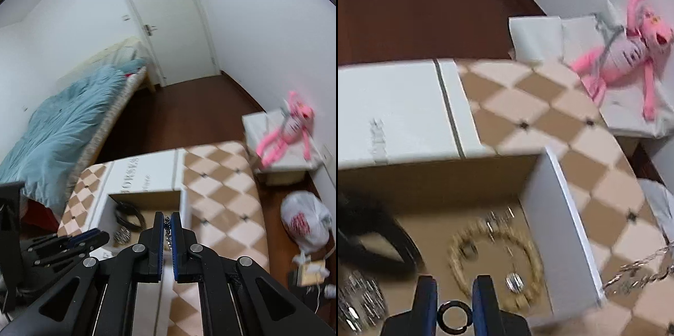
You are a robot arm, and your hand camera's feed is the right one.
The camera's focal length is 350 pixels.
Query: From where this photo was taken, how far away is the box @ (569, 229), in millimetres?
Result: 235 millimetres.
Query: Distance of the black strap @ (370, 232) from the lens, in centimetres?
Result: 25.3 centimetres.
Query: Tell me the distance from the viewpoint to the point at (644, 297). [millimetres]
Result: 288 millimetres.
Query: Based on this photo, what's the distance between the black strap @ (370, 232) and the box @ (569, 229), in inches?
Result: 5.9 inches.
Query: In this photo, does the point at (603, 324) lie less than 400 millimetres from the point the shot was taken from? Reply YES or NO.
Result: YES.
